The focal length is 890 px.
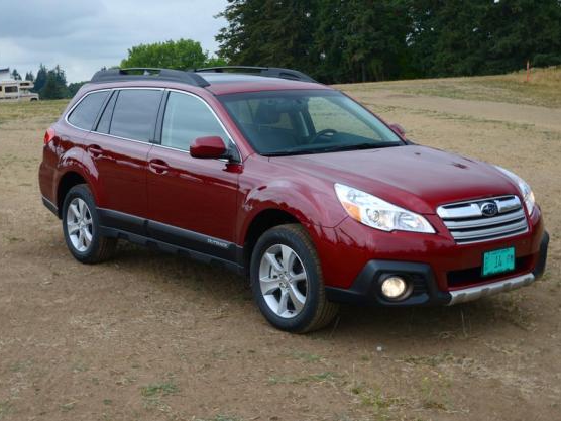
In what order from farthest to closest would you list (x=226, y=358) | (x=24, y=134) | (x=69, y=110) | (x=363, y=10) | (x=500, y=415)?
1. (x=363, y=10)
2. (x=24, y=134)
3. (x=69, y=110)
4. (x=226, y=358)
5. (x=500, y=415)

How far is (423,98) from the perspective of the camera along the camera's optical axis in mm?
32693

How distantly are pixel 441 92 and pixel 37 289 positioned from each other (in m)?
30.3

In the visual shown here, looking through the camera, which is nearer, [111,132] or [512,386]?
[512,386]

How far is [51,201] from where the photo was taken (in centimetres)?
826

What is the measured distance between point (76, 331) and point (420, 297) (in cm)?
228

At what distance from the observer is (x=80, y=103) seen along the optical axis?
8.18 m

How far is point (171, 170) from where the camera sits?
6.61 metres

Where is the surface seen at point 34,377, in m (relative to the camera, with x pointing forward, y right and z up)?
(5.04, -1.39, -0.94)

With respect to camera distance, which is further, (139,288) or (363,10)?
(363,10)

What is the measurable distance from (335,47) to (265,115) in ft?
242

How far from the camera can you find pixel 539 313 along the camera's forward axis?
6272 millimetres

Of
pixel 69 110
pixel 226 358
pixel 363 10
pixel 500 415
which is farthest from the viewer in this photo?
pixel 363 10

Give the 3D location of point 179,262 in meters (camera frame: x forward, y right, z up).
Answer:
(7.95, -0.90, -0.47)

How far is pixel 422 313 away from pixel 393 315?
0.21m

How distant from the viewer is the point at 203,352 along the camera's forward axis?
17.9 ft

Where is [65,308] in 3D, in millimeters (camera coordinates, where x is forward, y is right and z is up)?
(6469, -1560, -709)

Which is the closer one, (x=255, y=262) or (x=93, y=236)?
(x=255, y=262)

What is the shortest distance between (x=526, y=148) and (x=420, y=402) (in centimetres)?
1345

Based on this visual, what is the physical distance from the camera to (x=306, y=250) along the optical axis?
5.50 m

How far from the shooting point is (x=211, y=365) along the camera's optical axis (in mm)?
5205

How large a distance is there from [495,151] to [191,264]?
10.3 meters

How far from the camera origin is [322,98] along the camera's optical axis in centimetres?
706
